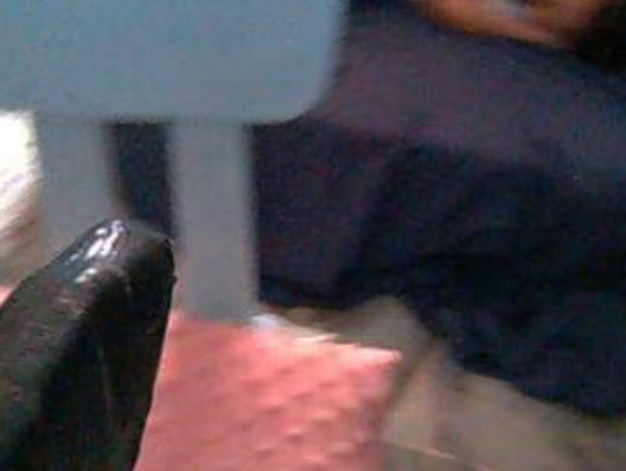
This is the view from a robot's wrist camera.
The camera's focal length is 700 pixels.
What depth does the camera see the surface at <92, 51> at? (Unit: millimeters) 406 mm
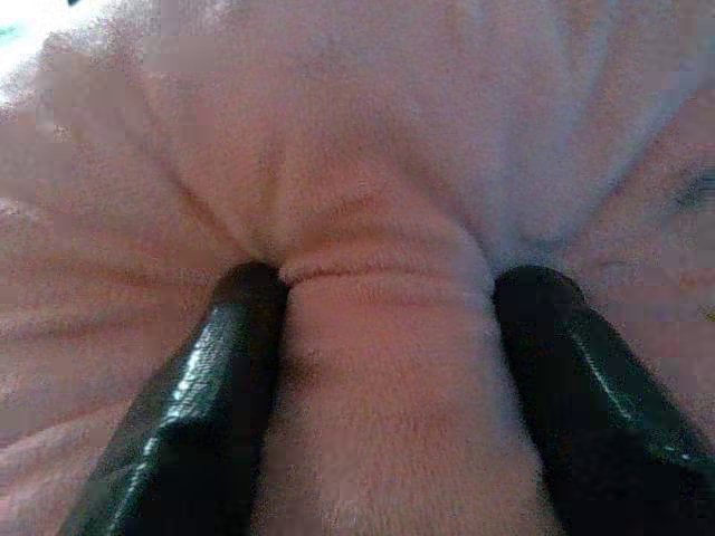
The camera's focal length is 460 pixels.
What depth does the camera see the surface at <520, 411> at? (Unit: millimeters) 72 mm
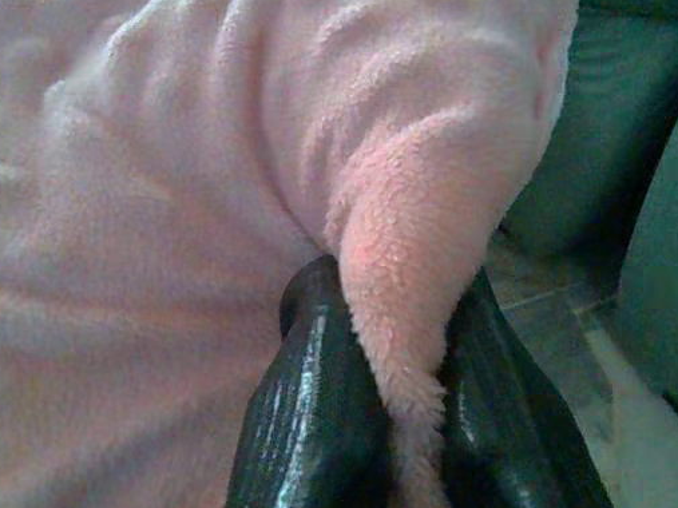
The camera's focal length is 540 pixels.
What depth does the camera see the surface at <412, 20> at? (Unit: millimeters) 95 mm
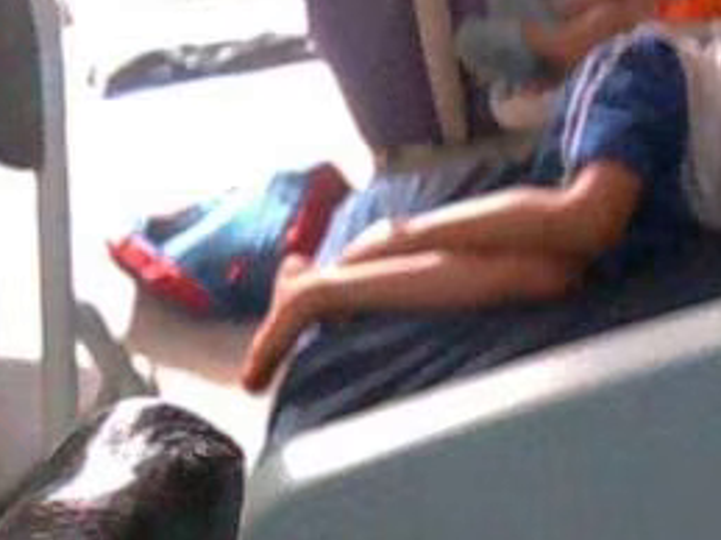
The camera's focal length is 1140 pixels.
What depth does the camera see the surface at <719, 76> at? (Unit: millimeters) 1089 mm
